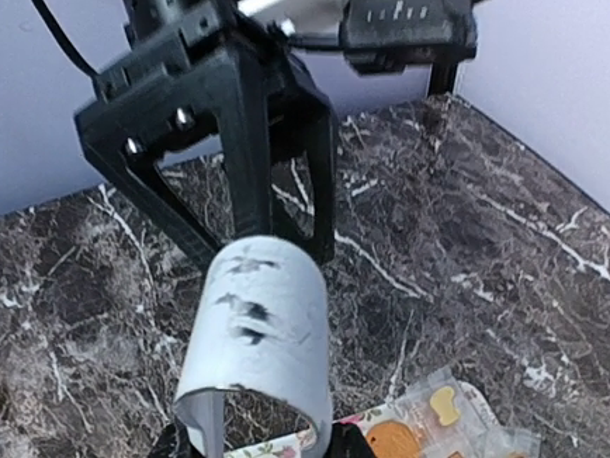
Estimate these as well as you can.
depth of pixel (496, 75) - 632 millimetres.
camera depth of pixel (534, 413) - 332 millimetres.
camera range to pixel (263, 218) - 152 millimetres.
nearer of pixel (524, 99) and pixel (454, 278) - Pixel (454, 278).
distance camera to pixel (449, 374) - 332 millimetres.
